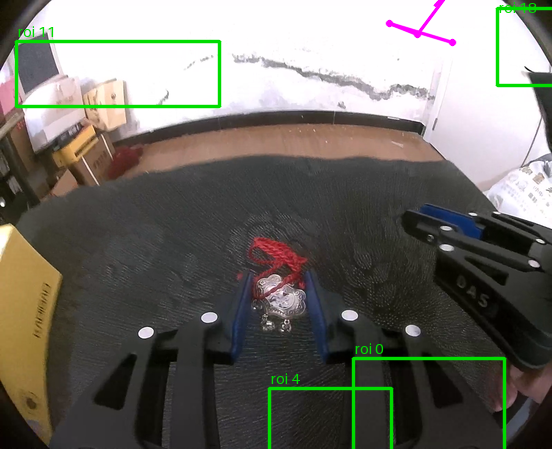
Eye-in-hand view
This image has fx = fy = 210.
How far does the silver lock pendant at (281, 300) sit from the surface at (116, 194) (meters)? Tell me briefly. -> Straight line: 0.314 metres.
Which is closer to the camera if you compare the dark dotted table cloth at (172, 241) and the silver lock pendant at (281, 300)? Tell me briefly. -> It looks like the silver lock pendant is nearer.
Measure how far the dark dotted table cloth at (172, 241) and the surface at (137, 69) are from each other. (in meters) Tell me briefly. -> Close to 1.448 metres.
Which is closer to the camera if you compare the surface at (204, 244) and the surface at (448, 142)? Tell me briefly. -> The surface at (204, 244) is closer.
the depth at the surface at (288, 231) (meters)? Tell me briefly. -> Its depth is about 0.213 metres.
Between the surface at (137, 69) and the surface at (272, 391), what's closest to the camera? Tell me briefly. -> The surface at (272, 391) is closest.
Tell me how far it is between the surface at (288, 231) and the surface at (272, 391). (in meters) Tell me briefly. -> 0.149 metres
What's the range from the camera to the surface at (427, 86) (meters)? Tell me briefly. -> 1.067 metres.
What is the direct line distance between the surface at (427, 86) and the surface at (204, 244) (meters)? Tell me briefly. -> I'd say 1.865 metres.
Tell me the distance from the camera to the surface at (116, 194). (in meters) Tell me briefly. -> I'd estimate 0.266 metres.
